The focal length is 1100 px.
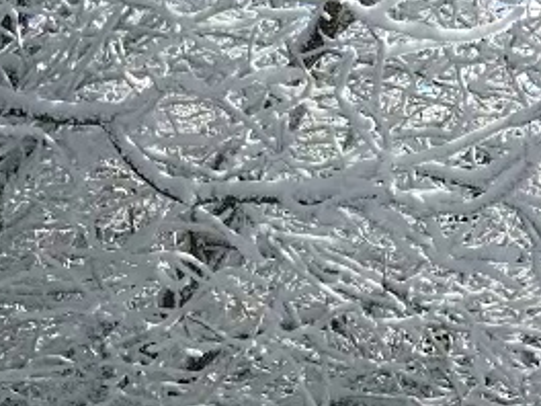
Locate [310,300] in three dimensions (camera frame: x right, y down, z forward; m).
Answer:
(0.17, 0.40, 4.54)

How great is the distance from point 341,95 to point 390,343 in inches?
105

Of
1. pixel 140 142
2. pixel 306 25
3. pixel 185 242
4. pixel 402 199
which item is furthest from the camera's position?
pixel 185 242

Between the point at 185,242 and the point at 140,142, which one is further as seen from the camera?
the point at 185,242

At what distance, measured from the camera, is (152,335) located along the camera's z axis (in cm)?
333

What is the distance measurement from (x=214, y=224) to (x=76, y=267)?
3.76ft

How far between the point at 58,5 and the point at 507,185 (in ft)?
6.89

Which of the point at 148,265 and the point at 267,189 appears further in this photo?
the point at 148,265

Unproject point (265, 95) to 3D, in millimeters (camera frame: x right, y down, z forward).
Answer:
(-13, -308, 3186)

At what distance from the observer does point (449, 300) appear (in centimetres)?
378

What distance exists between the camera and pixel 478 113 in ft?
14.4

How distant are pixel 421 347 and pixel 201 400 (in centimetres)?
155

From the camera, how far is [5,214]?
396 centimetres

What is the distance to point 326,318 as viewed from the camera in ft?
12.6

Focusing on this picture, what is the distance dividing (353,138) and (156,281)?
1200mm

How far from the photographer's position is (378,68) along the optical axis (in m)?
2.24

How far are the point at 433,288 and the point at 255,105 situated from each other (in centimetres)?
106

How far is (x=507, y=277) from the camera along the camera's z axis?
2650 mm

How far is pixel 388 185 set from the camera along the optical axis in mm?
2203

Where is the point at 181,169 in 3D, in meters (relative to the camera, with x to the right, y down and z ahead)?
(-0.23, -0.09, 2.84)

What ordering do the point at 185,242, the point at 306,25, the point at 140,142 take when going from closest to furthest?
the point at 140,142, the point at 306,25, the point at 185,242

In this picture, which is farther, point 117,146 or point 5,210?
point 5,210

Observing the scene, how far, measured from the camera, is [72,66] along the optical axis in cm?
317
